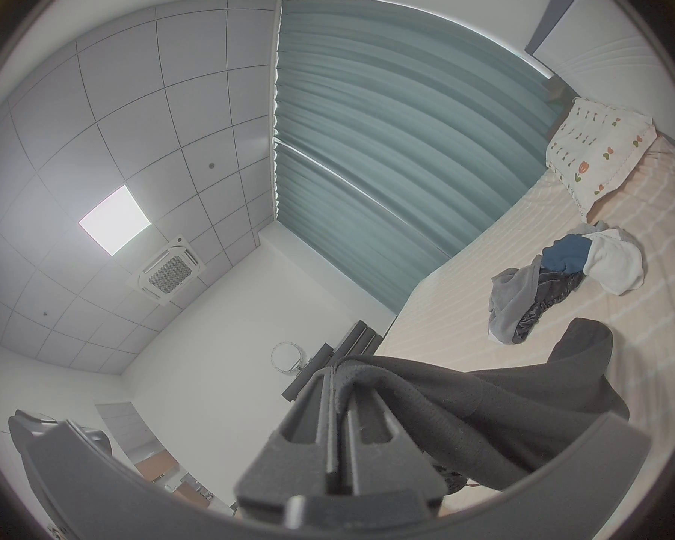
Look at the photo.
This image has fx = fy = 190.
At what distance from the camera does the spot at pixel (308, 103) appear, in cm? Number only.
160.6
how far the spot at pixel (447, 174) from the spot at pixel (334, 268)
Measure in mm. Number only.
2372
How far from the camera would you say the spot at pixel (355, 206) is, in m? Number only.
2.255
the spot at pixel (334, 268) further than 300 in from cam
No
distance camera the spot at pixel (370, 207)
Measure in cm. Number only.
213.0
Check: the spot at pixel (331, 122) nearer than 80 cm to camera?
No
